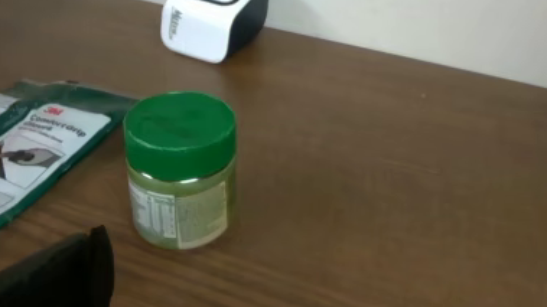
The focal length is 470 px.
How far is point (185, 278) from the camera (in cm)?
28.4
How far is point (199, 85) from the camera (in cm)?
48.9
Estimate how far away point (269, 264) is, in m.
0.302
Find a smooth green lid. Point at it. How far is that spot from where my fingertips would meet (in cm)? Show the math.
Where the fingertips would meet: pixel (331, 263), depth ≈ 9.5 cm
Smooth green lid: pixel (181, 124), depth ≈ 27.9 cm
Ahead = object depth - fingertip depth = 27.9 - 9.5 = 18.4 cm
Right of the fingertips ≈ -9.0 cm
Down from the fingertips ≈ -1.5 cm
Straight-line distance = sqrt(ahead^2 + right^2 + down^2) = sqrt(18.4^2 + (-9.0)^2 + (-1.5)^2) = 20.5 cm
